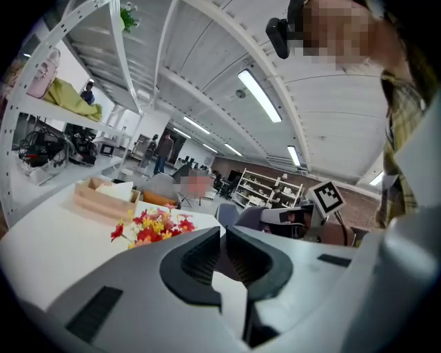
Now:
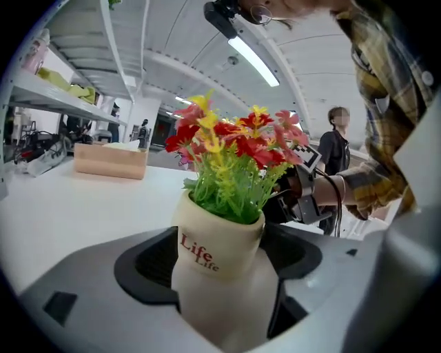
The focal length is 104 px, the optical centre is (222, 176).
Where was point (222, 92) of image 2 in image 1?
[227, 120]
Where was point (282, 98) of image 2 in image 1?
[283, 132]
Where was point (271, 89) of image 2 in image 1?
[272, 124]
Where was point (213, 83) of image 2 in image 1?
[221, 111]
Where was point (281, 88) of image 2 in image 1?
[283, 124]
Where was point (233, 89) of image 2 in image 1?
[238, 119]
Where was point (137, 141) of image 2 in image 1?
[131, 184]
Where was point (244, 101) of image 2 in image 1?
[247, 131]
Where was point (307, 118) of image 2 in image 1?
[306, 153]
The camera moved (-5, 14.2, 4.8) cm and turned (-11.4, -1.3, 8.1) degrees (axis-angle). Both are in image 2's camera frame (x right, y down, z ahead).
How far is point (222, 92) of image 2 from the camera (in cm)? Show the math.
Match in image 1: (227, 120)
Lens distortion: too large to triangulate
Estimated depth ≈ 257.5 cm
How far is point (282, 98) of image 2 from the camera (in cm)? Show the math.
Match in image 1: (283, 132)
Lens distortion: too large to triangulate
Estimated depth ≈ 217.2 cm
